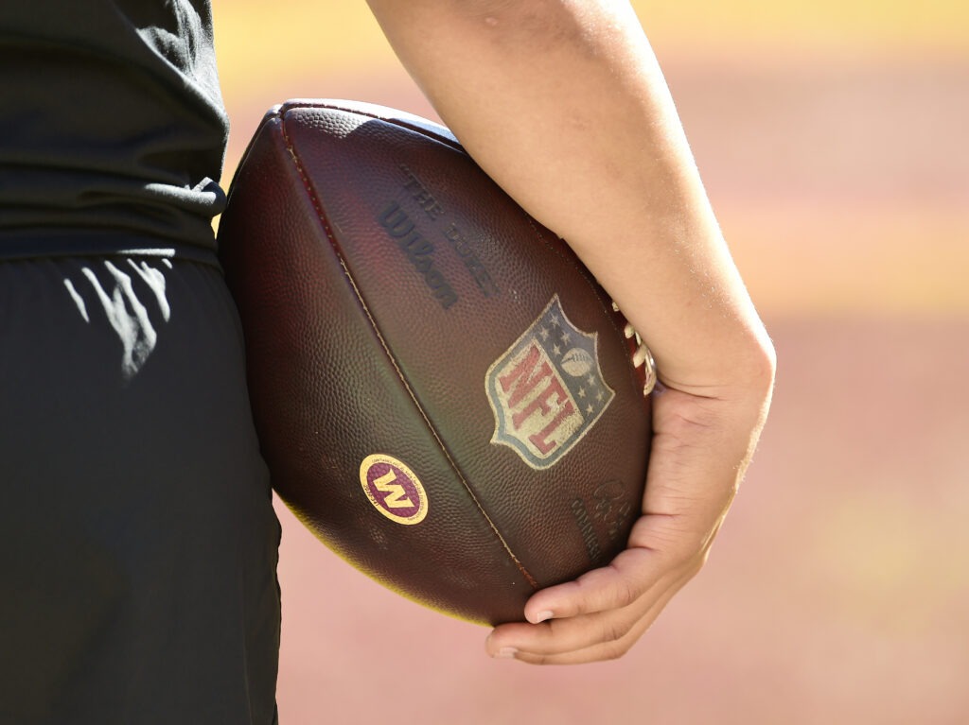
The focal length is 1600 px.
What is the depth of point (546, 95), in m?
0.614
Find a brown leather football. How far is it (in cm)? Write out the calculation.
Position in the image: (429, 364)
Opposite edges: (277, 109), (560, 580)
Span in pixels = sqrt((560 - 277)^2 + (580 - 109)^2) = 549 px
True span ≈ 24.0 cm
Depth = focal length * true span / span in pixels = 1600 * 24.0 / 549 = 69.9 cm
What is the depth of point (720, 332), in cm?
67.6
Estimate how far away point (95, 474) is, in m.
0.580
